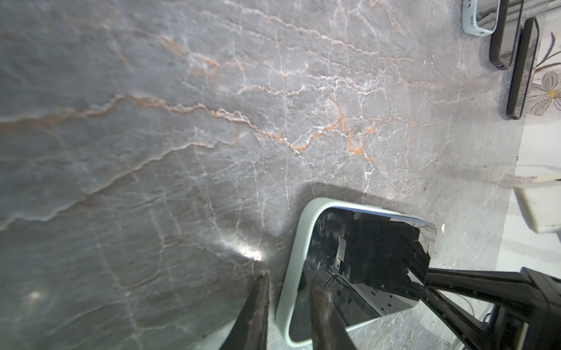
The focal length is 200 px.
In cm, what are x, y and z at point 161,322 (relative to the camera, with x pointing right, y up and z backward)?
(-4.8, -5.4, -7.5)

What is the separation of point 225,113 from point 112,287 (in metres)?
0.068

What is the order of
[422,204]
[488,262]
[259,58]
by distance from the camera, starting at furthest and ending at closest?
[488,262] > [422,204] > [259,58]

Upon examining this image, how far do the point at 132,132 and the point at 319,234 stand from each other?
0.090m

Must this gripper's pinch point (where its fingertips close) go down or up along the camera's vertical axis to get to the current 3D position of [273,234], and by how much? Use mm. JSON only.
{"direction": "up", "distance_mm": 22}

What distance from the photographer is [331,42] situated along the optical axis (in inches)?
4.10

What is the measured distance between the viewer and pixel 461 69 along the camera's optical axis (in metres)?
0.209

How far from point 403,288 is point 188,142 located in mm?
174

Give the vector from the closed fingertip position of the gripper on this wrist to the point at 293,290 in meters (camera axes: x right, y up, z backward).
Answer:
(0.004, -0.005, -0.004)

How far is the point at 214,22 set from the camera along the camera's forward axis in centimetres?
7.2

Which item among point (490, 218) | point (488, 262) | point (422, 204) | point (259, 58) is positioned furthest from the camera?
point (488, 262)

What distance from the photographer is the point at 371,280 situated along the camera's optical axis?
0.428 ft

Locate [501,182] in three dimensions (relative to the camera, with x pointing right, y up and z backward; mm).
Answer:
(440, -19, -400)

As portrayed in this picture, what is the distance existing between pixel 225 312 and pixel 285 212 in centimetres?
5.0

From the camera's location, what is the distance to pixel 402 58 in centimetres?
14.3

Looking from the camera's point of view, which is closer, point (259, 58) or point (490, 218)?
point (259, 58)

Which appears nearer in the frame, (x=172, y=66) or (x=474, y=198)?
(x=172, y=66)

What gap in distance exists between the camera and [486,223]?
1.194ft

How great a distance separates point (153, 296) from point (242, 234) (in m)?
0.037

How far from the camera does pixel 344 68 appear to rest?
112 mm

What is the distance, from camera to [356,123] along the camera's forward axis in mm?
123

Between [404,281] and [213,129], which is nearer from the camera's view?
[213,129]

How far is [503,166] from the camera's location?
1.278 feet

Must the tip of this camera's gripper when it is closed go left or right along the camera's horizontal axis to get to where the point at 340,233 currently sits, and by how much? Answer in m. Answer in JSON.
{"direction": "right", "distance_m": 0.032}

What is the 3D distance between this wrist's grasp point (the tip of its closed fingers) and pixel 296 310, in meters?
0.017

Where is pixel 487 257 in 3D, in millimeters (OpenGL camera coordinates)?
(422, -168, -411)

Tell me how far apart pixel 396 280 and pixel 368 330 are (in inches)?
2.18
